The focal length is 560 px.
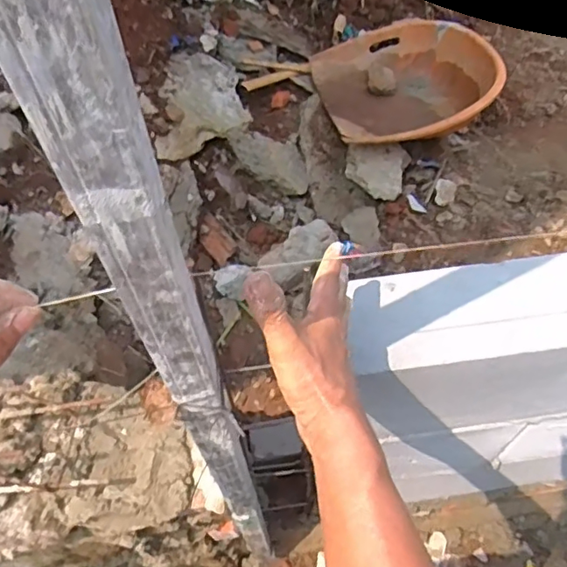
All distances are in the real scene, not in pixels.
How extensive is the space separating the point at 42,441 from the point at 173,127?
0.717 meters

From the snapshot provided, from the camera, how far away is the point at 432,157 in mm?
1393

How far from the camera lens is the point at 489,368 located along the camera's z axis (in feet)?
1.691

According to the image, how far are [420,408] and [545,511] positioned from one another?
0.707 meters

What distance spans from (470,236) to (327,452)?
108.8 centimetres

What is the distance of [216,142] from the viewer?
125.6cm

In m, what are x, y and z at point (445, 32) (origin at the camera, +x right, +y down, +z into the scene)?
(0.413, -0.638, 1.413)

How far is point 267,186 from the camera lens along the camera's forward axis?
1.286 m

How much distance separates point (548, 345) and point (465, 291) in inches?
3.40

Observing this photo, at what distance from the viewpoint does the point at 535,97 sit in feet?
4.723

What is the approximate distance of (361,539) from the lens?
1.029 feet

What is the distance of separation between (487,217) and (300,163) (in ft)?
1.537

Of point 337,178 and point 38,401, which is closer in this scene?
point 38,401

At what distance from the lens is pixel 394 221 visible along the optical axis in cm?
133.2

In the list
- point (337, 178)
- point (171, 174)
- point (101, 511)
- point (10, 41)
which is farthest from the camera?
point (337, 178)

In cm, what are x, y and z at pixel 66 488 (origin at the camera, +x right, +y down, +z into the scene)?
(-27.1, 25.6, 69.2)

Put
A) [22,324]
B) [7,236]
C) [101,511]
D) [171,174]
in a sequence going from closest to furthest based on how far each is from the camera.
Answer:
1. [22,324]
2. [101,511]
3. [7,236]
4. [171,174]

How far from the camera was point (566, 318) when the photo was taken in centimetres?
51.0

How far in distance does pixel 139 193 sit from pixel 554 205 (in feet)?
4.388

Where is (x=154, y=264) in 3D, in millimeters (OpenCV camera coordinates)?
(-60, -9, 260)

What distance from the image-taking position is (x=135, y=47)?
3.729 feet

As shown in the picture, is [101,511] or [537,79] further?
[537,79]
